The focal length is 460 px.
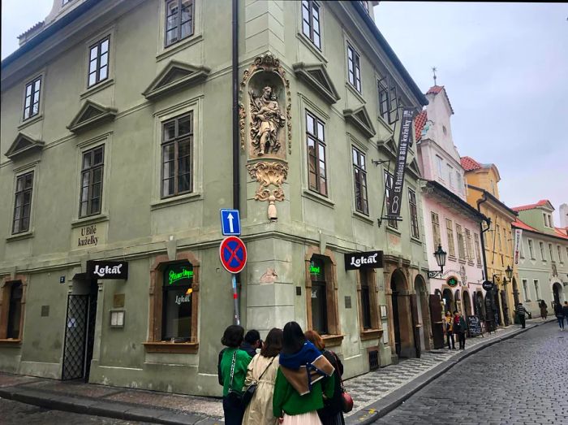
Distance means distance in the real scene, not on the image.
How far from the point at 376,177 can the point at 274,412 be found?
1299cm

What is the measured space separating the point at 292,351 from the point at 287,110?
779 centimetres

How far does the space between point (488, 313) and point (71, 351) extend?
26.2m

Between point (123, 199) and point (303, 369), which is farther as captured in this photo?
point (123, 199)

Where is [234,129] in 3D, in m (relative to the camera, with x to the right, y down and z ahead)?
(-1.16, -1.96, 10.91)

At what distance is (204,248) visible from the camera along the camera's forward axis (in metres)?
11.1

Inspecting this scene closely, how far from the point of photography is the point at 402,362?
53.0 feet

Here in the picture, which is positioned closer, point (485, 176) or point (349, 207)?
point (349, 207)

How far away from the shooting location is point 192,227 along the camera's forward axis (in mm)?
11391

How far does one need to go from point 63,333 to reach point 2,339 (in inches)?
136

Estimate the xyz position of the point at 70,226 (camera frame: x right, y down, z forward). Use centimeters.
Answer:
(-672, 43, 1445)

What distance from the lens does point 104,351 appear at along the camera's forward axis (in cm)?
1246

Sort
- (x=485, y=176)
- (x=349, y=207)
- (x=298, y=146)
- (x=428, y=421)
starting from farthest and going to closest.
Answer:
(x=485, y=176), (x=349, y=207), (x=298, y=146), (x=428, y=421)

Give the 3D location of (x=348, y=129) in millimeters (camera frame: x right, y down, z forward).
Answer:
(2075, -2662, 14797)

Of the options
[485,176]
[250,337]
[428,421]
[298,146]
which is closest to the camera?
[250,337]

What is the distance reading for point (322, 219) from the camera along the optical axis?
12.4 m

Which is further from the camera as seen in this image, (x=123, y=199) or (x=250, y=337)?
(x=123, y=199)

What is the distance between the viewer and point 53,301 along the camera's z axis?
14383 mm

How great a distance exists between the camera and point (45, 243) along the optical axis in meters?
15.2

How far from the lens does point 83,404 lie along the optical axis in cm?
984

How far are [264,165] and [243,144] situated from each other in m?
0.79

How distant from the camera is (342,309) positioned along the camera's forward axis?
1260cm

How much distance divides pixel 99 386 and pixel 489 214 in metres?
31.5
